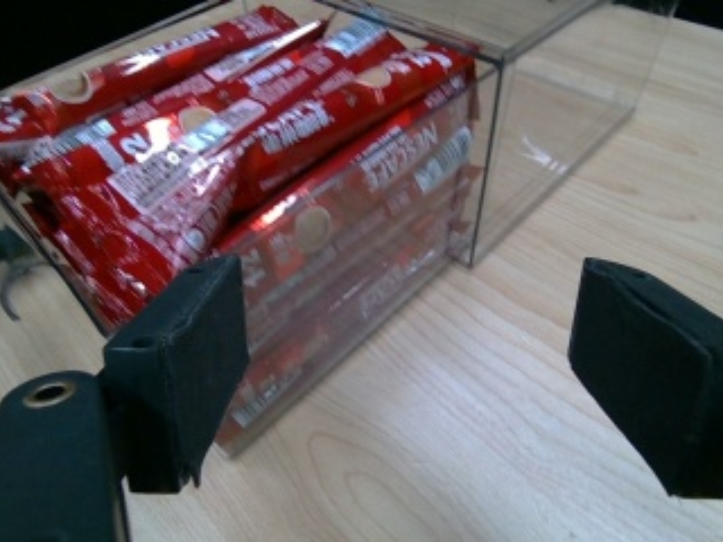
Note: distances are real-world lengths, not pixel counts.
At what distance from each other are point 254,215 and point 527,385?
0.136 meters

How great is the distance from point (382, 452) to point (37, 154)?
167 millimetres

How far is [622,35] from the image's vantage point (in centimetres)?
23.7

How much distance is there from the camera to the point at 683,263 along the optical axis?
24.5 centimetres

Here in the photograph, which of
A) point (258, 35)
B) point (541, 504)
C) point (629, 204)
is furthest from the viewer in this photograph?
point (629, 204)

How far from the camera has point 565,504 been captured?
17.6cm

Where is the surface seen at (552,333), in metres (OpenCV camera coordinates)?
(0.087, 0.028, 0.222)

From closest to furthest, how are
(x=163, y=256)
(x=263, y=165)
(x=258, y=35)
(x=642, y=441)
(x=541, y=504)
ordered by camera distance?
(x=642, y=441)
(x=163, y=256)
(x=263, y=165)
(x=541, y=504)
(x=258, y=35)

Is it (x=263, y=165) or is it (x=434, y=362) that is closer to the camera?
(x=263, y=165)

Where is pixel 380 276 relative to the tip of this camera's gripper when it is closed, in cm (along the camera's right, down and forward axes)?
(-0.2, -0.6, 8.7)

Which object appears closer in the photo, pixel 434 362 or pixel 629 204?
pixel 434 362

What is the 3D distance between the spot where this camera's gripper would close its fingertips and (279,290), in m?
0.057

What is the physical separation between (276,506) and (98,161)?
13.4cm

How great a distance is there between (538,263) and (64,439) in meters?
0.230

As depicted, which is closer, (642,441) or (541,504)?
(642,441)

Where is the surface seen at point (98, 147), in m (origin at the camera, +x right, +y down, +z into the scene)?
(-0.080, -0.037, 0.149)

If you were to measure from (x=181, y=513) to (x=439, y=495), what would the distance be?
0.095 meters

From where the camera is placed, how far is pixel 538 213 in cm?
27.2

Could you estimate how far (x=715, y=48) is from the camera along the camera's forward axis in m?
0.382

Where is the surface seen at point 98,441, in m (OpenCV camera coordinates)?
(-0.031, 0.020, 0.057)

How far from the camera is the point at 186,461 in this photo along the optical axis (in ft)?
0.239

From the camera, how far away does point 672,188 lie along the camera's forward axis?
11.02 inches

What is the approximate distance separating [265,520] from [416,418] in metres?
0.069

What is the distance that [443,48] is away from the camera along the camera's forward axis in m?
0.183

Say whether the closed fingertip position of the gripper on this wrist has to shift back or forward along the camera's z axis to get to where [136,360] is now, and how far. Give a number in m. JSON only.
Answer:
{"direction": "back", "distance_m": 0.045}

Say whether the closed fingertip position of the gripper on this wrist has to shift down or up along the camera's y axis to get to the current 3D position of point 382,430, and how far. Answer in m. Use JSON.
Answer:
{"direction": "down", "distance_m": 0.056}

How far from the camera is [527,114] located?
201 mm
